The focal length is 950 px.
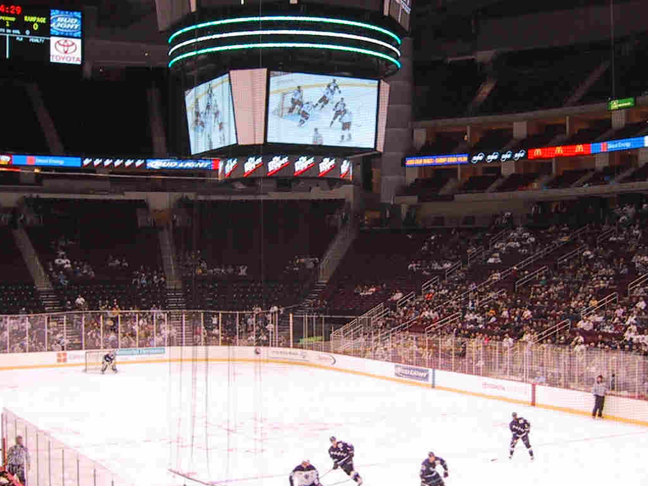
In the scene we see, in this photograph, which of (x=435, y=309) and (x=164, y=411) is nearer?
(x=164, y=411)

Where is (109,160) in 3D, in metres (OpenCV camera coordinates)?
(-10.03, -3.85, 44.54)

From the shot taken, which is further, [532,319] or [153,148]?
[153,148]

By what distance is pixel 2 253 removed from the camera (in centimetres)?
4197

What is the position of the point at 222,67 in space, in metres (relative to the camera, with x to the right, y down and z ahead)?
(-2.72, -4.70, 25.50)

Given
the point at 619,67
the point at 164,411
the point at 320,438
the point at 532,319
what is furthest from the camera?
the point at 619,67

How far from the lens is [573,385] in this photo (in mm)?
25258

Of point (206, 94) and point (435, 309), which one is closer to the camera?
point (206, 94)

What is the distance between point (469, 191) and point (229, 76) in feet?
71.3

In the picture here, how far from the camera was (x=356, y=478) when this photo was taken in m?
16.8

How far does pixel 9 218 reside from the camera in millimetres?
44748

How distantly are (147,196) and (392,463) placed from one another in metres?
32.0

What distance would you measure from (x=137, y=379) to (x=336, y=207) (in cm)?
1844

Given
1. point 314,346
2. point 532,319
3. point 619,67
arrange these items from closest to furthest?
point 532,319
point 314,346
point 619,67

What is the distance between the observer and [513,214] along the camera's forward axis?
4539cm

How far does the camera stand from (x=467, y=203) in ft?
154

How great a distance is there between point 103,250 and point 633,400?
2805 cm

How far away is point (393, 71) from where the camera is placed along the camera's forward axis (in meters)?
27.8

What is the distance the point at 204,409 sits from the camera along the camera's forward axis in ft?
85.3

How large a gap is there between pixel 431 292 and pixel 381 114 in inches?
461

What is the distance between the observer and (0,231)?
143 ft

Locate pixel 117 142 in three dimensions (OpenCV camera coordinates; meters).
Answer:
(-10.12, -4.93, 46.58)

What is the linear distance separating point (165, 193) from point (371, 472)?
1277 inches
